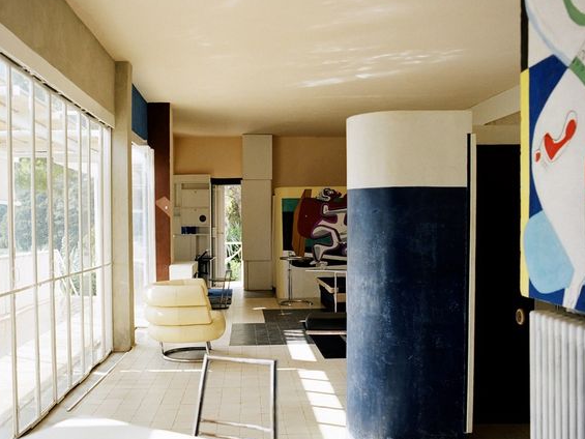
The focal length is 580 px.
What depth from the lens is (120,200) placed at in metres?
7.42

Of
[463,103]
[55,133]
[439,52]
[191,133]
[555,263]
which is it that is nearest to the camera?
[555,263]

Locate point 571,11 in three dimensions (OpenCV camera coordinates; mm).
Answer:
(1222, -911, 2636)

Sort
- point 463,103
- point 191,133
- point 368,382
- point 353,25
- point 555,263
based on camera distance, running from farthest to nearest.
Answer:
point 191,133, point 463,103, point 353,25, point 368,382, point 555,263

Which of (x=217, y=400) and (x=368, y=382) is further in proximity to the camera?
(x=217, y=400)

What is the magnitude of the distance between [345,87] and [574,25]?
6639 millimetres

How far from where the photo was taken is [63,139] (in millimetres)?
5400

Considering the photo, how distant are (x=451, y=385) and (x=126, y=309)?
4.77 m

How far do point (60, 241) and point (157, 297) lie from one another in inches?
61.4

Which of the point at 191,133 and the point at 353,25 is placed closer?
the point at 353,25

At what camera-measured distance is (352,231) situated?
4352 mm

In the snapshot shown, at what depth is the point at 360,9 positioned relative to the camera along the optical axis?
18.9 ft

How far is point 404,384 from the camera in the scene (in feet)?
13.4

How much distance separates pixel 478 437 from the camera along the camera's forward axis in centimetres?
450

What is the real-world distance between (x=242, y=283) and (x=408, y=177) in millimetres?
10981

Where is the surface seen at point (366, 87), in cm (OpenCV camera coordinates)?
(115, -207, 923)

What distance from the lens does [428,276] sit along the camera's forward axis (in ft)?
13.4

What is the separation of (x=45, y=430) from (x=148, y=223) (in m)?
8.34

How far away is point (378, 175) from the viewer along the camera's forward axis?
4138 millimetres

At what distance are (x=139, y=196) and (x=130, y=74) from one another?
2875mm

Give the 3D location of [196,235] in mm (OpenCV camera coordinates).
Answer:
(-2301, 384, 13625)

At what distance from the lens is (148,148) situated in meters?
10.0

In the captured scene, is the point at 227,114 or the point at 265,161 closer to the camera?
the point at 227,114
